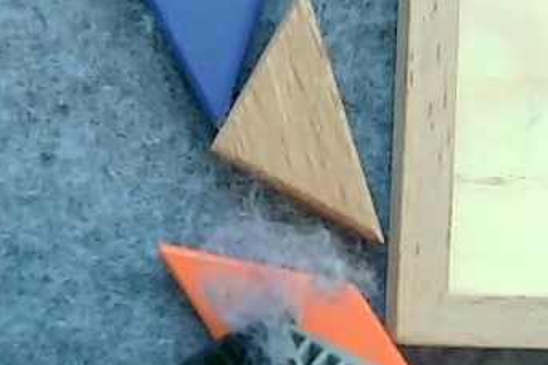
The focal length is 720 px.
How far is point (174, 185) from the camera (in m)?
0.130
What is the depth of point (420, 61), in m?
0.128
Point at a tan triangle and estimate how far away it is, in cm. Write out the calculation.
Pixel: (285, 132)
Opposite edges: (216, 153), (344, 114)
Size in pixels = √((344 - 216)² + (153 - 114)²) = 134 px
Physical size ≈ 2.3 cm
Distance = focal length × physical size / size in pixels = 720 × 2.3 / 134 = 12.4 cm
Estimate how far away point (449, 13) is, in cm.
13.0
